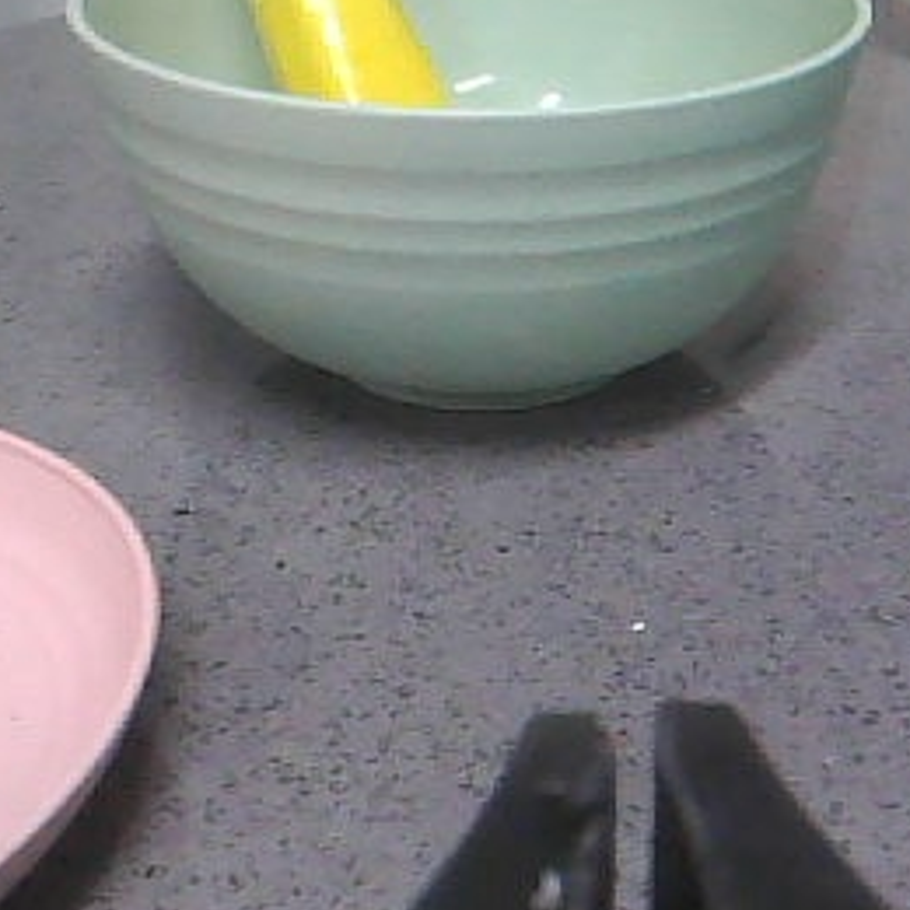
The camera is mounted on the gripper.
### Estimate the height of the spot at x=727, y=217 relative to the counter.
6.4 cm.

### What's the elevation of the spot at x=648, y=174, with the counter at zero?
8.0 cm.

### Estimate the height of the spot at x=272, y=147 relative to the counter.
8.6 cm.

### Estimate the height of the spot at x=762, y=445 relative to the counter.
0.0 cm.

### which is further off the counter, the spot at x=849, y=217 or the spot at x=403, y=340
The spot at x=403, y=340.

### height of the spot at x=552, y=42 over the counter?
5.7 cm.

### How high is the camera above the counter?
20.6 cm.

